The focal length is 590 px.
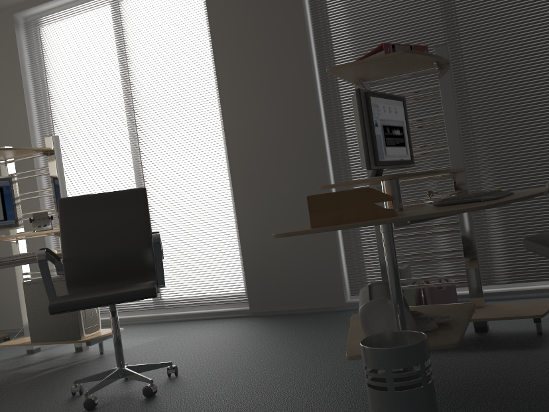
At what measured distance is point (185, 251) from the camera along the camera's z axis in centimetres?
496

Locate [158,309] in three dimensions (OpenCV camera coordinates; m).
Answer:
(-1.00, 0.89, 5.10)

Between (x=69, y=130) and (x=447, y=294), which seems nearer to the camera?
(x=447, y=294)

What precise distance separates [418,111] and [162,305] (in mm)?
2678

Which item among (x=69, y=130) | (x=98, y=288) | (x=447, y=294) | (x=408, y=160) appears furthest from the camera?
(x=69, y=130)

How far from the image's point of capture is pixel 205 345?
385 centimetres

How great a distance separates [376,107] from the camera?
2.77 meters

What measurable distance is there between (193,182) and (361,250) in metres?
1.51

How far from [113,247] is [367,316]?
166 centimetres

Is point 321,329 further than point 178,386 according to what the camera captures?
Yes

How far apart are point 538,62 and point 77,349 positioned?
3.74 m

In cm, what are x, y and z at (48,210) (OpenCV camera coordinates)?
(-165, 3, 436)

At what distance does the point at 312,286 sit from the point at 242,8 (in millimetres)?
2206

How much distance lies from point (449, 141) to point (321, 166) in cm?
135

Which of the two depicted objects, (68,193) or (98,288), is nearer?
(98,288)

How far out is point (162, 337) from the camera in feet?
14.2

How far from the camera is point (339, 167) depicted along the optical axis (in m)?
4.37

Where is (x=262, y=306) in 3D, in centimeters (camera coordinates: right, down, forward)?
(-9, 79, 462)

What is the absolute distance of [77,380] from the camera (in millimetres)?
3095

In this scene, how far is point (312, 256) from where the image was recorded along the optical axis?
4.43m

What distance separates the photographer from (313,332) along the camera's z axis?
3765 mm

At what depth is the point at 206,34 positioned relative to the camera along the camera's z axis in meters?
4.76

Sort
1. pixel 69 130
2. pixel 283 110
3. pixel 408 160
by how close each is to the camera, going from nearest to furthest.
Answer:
1. pixel 408 160
2. pixel 283 110
3. pixel 69 130
